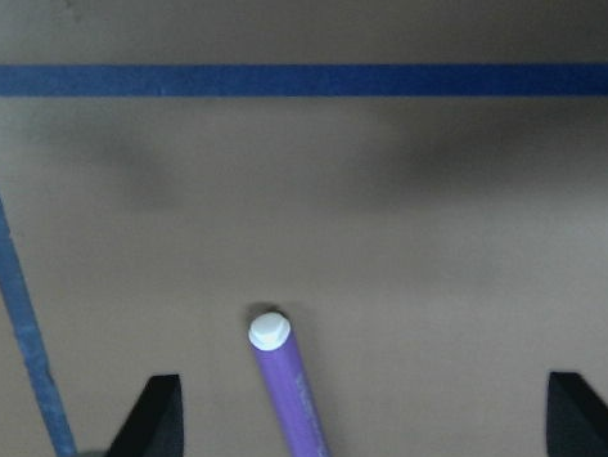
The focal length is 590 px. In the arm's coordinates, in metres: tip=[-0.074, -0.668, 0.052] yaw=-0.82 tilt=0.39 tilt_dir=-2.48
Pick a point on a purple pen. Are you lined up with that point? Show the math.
Purple pen: at (275, 352)
Spot straight below the gripper: (361, 261)
Offset right in the picture ≈ -0.030 m
Offset up in the picture ≈ -0.031 m
Picture right, in the arm's axes = (cos(yaw), sin(yaw)) = (cos(-0.82), sin(-0.82)) = (0.682, -0.731)
Picture up, in the arm's axes = (-sin(yaw), cos(yaw)) = (0.731, 0.682)
Move = offset right · picture right + offset up · picture up = -0.030 · (0.682, -0.731) + (-0.031) · (0.731, 0.682) = (-0.043, 0.001) m
Target = tip + move = (-0.074, -0.668) + (-0.043, 0.001) = (-0.117, -0.667) m
Distance to move = √((-0.043)² + 0.001²) = 0.043 m
Lined up (within 0.02 m)? 0.043 ≥ 0.02, so no
